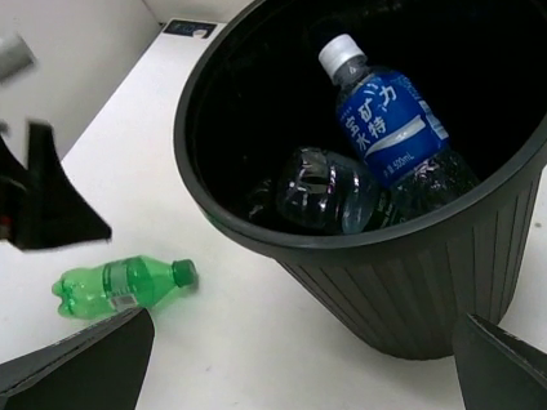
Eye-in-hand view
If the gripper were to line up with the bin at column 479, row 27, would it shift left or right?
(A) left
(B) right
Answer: B
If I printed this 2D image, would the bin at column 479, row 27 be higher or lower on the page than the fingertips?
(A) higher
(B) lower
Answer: A
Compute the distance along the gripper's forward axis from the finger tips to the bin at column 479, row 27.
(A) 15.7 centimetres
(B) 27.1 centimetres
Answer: B
